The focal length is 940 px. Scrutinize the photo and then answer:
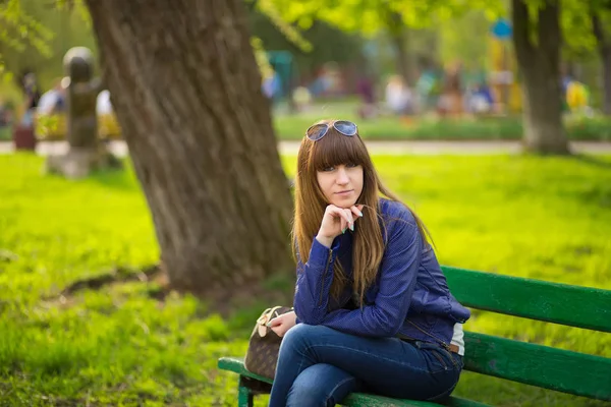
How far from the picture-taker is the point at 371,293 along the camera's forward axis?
3180mm

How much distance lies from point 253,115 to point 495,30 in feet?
64.8

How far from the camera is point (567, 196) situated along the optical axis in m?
10.3

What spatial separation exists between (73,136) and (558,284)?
12355 millimetres

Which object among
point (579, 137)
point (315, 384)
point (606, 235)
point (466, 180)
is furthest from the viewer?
point (579, 137)

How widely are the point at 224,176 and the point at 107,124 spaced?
54.3 ft

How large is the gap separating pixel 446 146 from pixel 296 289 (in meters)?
16.1

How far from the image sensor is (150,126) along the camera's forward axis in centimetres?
593

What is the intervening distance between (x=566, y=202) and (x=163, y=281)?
501cm

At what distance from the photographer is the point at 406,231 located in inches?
123

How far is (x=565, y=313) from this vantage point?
3.19 metres

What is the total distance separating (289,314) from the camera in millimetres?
3402

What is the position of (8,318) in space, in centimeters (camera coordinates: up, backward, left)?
(-70, -566, 179)

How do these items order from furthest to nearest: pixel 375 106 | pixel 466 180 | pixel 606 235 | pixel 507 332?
pixel 375 106
pixel 466 180
pixel 606 235
pixel 507 332

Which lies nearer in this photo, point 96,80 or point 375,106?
point 96,80

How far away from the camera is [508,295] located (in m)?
3.38

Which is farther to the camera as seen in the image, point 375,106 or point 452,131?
point 375,106

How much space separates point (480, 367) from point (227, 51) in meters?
3.14

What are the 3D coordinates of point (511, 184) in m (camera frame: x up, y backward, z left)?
(0.23, -11.55, -2.54)

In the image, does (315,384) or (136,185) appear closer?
(315,384)

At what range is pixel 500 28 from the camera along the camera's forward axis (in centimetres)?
2462

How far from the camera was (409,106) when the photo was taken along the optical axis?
28297 millimetres

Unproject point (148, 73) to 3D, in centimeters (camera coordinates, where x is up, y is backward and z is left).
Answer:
(81, -583, 98)
